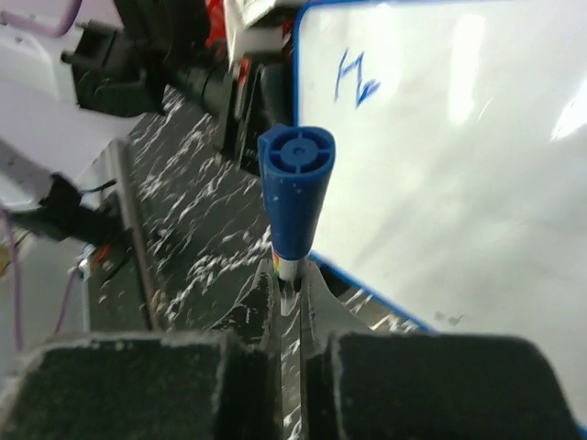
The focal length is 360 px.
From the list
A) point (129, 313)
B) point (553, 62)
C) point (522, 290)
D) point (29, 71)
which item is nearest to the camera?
point (553, 62)

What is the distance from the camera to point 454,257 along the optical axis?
228 millimetres

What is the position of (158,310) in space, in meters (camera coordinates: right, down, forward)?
(-0.187, 0.117, 0.482)

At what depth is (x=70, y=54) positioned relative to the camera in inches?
12.14

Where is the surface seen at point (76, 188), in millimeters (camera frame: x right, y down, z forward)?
(-350, -56, 564)

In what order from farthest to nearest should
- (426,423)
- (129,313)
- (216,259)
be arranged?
(129,313)
(216,259)
(426,423)

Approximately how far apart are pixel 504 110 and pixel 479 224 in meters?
0.066

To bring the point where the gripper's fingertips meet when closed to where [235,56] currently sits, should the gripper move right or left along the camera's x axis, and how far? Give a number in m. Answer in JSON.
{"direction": "left", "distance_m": 0.046}

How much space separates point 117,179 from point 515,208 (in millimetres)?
719

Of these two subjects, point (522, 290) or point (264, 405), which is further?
point (522, 290)

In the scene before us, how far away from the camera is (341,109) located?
0.254m

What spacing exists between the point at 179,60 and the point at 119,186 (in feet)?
1.490

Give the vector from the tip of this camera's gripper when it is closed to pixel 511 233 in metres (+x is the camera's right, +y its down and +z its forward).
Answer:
(0.118, -0.014, 0.044)

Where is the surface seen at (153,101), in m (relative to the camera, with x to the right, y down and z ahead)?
(-0.136, -0.116, 0.338)

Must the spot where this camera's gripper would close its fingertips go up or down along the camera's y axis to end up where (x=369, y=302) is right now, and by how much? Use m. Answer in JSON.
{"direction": "down", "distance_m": 0.048}

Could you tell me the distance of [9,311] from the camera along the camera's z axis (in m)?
0.775

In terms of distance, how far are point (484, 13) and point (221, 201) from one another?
1.284ft

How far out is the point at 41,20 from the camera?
321 millimetres

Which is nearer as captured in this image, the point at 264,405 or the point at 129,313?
the point at 264,405

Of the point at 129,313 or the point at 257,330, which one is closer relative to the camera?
the point at 257,330

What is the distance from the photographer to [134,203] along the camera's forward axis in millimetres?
653

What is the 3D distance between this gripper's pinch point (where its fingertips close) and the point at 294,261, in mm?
51

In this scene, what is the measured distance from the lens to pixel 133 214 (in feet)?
2.062

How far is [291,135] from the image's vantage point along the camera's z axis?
0.061m

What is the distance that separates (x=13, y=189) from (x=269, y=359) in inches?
21.49

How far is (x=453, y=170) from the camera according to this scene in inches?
8.09

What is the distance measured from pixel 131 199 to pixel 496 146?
0.634m
